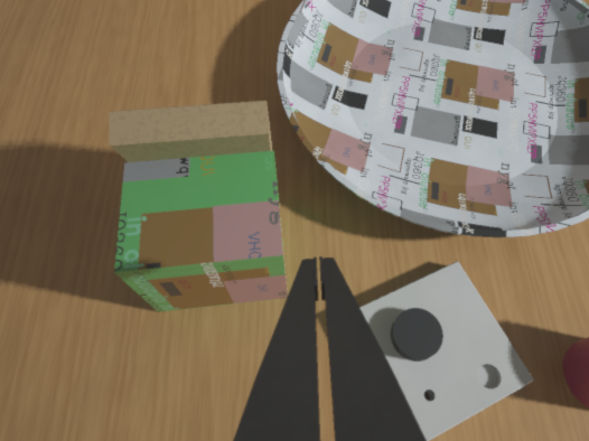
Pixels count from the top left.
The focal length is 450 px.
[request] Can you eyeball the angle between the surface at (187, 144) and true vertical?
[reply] Approx. 13°.
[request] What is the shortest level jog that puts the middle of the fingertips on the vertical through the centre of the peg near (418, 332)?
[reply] Approx. 5.3 centimeters.
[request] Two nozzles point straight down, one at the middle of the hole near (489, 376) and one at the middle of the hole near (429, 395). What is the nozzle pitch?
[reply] Approx. 3.3 centimeters.
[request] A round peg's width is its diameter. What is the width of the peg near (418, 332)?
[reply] Approx. 2.6 centimeters.
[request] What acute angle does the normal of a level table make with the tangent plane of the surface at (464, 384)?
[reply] Approx. 90°.
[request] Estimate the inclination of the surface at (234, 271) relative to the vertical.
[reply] Approx. 0°.
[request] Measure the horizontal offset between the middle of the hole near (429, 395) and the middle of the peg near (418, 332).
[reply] Approx. 2.9 centimeters.
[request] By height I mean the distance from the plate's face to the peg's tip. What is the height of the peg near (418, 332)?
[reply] Approx. 0.8 centimeters.
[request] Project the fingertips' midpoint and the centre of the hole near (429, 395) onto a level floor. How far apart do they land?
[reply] Approx. 6.6 centimeters.
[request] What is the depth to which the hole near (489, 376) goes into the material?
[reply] Approx. 0.4 centimeters.
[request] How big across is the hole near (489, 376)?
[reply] Approx. 1.2 centimeters.
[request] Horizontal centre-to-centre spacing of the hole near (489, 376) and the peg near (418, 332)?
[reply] Approx. 4.1 centimeters.
